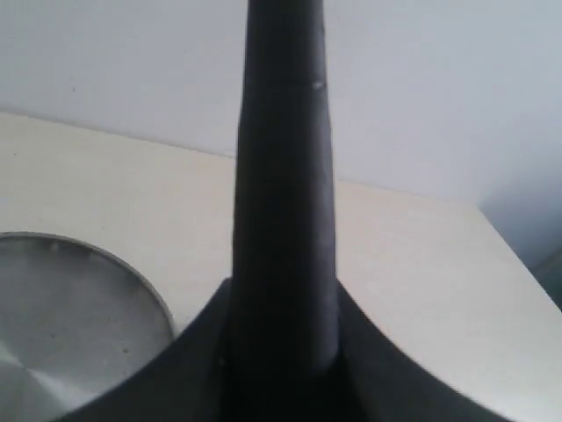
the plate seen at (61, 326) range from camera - 31.1 cm
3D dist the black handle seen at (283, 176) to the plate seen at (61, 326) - 29.9 cm
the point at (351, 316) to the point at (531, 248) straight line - 134.6 cm
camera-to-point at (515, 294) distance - 70.0 cm
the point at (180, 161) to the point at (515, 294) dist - 56.5 cm
